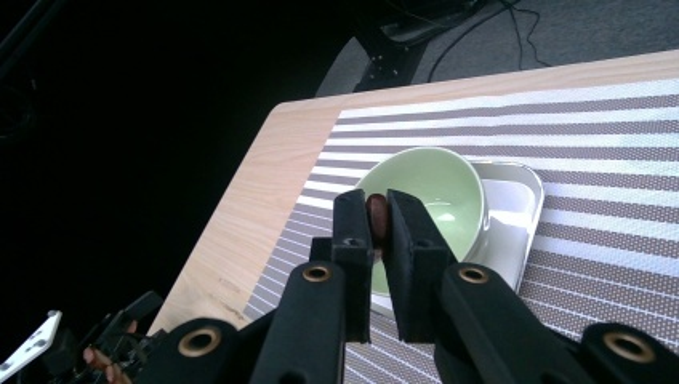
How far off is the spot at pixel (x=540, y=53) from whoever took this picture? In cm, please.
I'd say 122 cm.
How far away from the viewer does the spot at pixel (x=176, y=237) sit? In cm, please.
It's roughly 117 cm from the lens.
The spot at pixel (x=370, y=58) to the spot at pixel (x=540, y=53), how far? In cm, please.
Looks like 71 cm.
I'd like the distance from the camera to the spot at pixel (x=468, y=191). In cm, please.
Close to 27 cm.
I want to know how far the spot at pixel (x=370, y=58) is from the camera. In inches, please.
About 64 in from the camera.
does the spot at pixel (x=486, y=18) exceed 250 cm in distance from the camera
No
